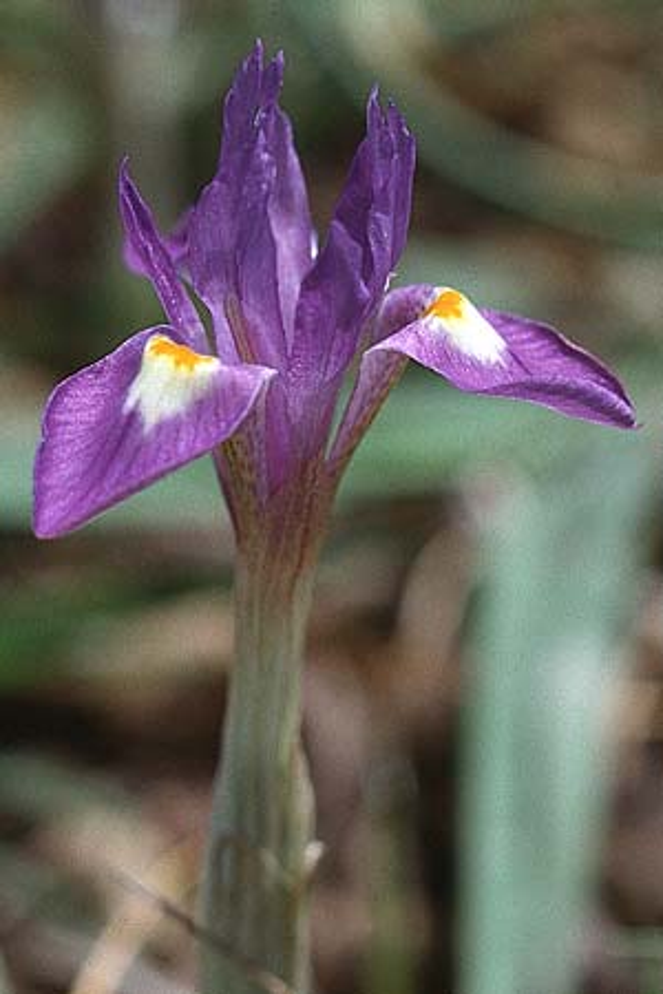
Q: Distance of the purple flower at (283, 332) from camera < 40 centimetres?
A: Yep.
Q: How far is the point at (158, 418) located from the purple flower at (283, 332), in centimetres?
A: 2.4 centimetres.
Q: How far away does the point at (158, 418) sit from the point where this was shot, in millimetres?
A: 165 millimetres.
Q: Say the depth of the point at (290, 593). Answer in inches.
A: 7.3 inches.
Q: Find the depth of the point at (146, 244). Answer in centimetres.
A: 18.0 centimetres.
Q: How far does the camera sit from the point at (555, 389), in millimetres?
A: 176 millimetres.
